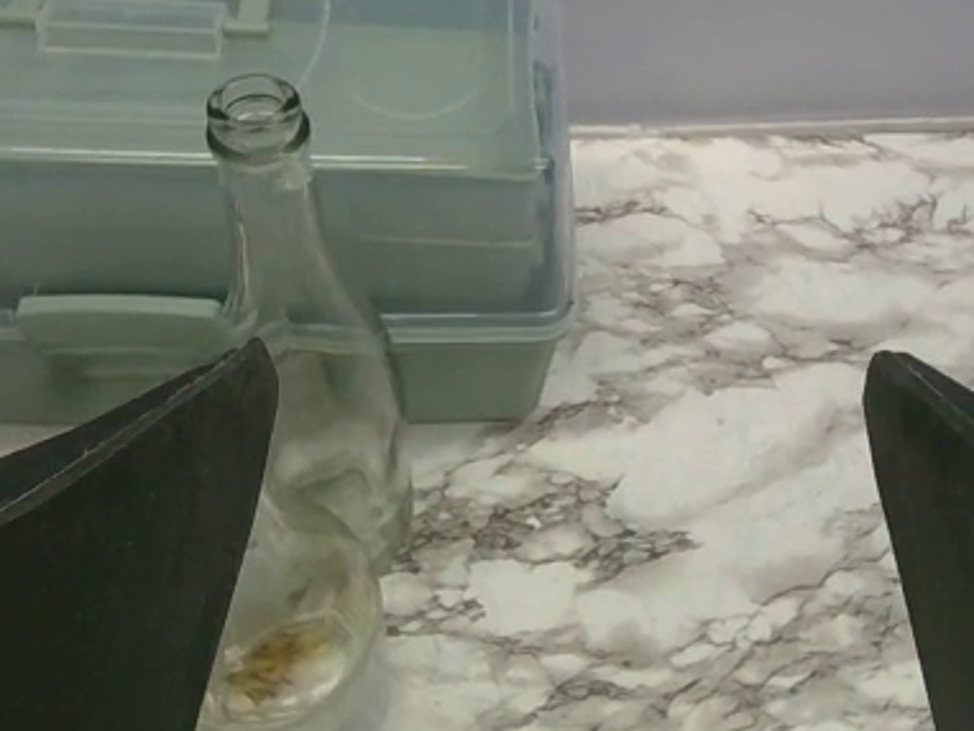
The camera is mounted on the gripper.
Prompt: Which horizontal direction in the frame leads the bottle seen at [336, 466] to the bare marble seen at [653, 650]?
Response: Right.

Prompt: To be placed on the bare marble seen at [653, 650], does the bottle seen at [336, 466] have to go down or up in the frame?
Response: Down.

Prompt: Picture the gripper moving 70 mm forward the way it points: would its fingertips end up short of the bottle seen at [336, 466]? Yes or no?
Response: Yes.

